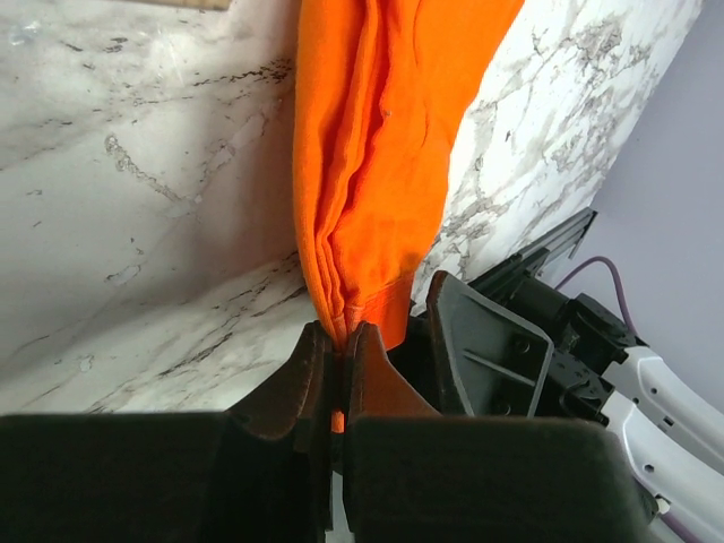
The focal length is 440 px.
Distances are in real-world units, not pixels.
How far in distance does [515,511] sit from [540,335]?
18.6 centimetres

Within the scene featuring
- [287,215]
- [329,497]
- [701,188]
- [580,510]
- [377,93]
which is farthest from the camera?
[701,188]

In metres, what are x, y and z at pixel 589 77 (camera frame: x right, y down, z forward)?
(0.177, -0.158, 0.347)

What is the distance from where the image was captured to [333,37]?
0.377 ft

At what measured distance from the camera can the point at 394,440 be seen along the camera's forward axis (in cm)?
3.2

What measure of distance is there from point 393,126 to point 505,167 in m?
0.193

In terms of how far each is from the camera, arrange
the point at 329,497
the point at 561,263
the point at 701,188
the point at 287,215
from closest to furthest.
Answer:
the point at 329,497 → the point at 287,215 → the point at 701,188 → the point at 561,263

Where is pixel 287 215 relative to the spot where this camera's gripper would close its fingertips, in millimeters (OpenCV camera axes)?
(-22, -41, 14)

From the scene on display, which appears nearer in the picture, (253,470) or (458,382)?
(253,470)

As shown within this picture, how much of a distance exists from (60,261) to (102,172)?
0.082ft

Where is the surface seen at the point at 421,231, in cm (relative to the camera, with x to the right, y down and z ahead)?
(2.3, -1.9, 18.0)

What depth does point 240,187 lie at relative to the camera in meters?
0.138

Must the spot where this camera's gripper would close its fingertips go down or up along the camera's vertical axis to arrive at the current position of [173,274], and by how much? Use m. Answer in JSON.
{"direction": "up", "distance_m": 0.020}

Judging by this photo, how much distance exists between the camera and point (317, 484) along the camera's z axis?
0.079 metres

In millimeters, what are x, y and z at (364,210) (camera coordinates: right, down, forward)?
(0, -22, 149)

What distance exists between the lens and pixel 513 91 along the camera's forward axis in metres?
0.253

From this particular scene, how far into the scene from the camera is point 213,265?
0.148 meters

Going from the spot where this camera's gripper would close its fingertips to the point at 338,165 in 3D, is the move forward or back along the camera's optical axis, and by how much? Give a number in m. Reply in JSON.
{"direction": "back", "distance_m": 0.020}

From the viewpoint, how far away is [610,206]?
0.698m

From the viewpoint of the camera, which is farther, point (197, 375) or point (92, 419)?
point (197, 375)

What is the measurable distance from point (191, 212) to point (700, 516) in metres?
0.338

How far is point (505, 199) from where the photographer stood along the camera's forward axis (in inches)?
13.74

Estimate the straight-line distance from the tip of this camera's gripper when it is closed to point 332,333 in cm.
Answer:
2.1

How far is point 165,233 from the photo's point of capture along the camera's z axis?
0.416 feet

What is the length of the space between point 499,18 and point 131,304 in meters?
0.168

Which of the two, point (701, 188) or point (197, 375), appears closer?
point (197, 375)

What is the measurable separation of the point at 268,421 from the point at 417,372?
17.8 centimetres
